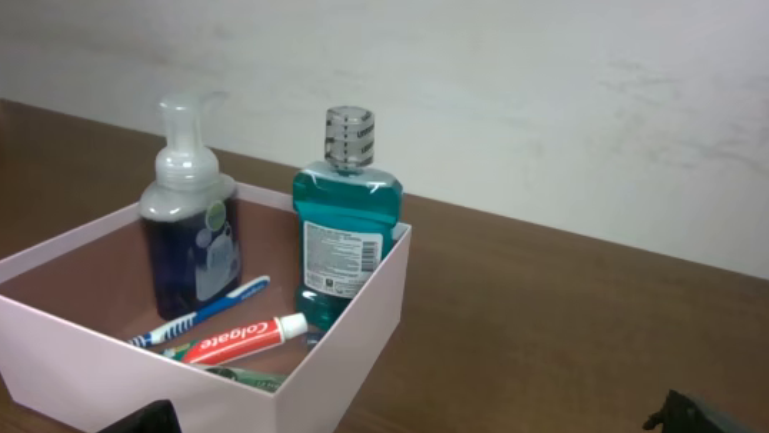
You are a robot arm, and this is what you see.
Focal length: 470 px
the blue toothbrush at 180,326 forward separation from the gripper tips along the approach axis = 0.227 m
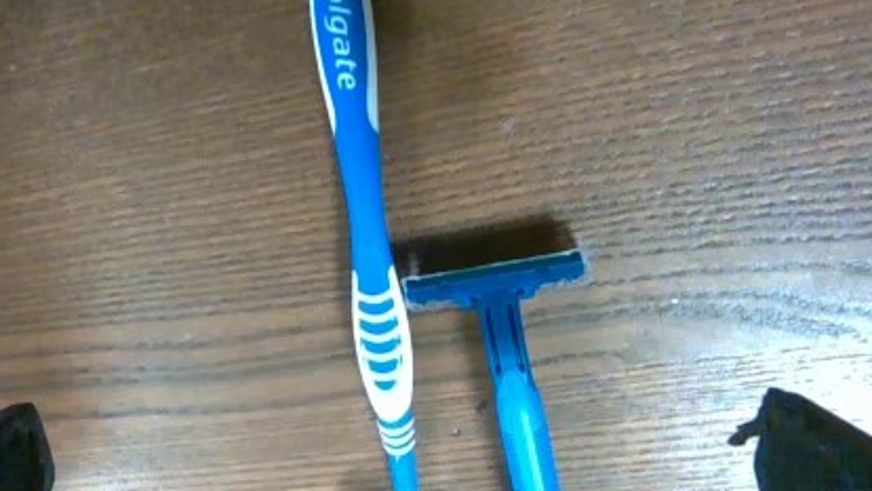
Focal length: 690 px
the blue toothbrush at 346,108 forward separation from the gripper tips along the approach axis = 0.070 m
